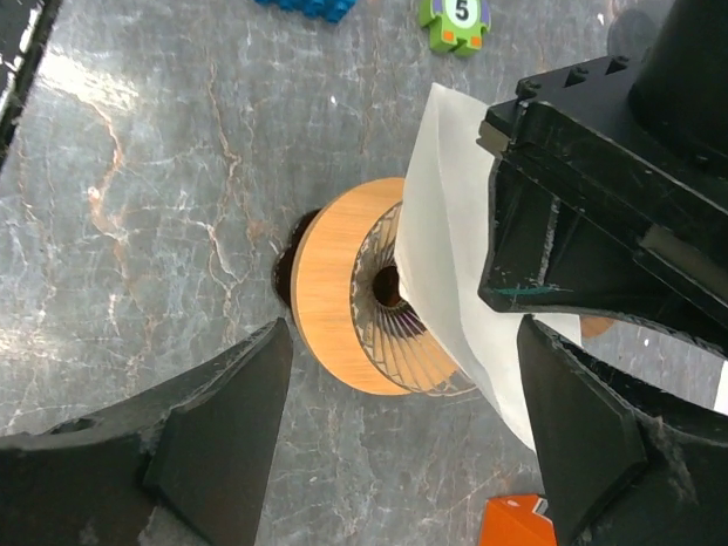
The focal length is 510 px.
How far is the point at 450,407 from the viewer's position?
0.410 m

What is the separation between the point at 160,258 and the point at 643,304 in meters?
0.273

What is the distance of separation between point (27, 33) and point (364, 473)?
1.135ft

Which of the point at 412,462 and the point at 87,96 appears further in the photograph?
the point at 412,462

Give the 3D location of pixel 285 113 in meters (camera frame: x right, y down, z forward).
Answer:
(-0.051, -0.107, 0.344)

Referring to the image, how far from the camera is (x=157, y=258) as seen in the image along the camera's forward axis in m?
0.319

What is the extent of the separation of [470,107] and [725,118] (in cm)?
9.1

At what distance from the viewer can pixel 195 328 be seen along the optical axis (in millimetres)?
329

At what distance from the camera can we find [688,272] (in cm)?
10.1

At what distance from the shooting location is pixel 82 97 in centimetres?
29.9

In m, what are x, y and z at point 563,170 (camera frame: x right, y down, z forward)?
(0.050, -0.026, 0.123)

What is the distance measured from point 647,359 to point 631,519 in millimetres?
510

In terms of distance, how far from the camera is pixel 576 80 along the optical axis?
0.123 meters

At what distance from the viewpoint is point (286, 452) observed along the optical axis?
1.172 feet

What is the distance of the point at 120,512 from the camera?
0.212 feet

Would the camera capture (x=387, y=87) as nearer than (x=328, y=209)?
No

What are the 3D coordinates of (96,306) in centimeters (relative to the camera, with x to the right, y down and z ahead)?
(-15.4, 1.9, 30.7)

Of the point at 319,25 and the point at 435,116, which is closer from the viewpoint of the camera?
the point at 435,116

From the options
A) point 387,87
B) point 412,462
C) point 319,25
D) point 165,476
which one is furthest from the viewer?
point 412,462

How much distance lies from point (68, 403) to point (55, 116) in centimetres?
16.2

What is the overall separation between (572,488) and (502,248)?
9.5cm

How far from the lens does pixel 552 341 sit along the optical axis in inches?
4.60

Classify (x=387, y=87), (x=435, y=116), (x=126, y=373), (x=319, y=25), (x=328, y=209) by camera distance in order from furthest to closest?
1. (x=387, y=87)
2. (x=319, y=25)
3. (x=126, y=373)
4. (x=328, y=209)
5. (x=435, y=116)
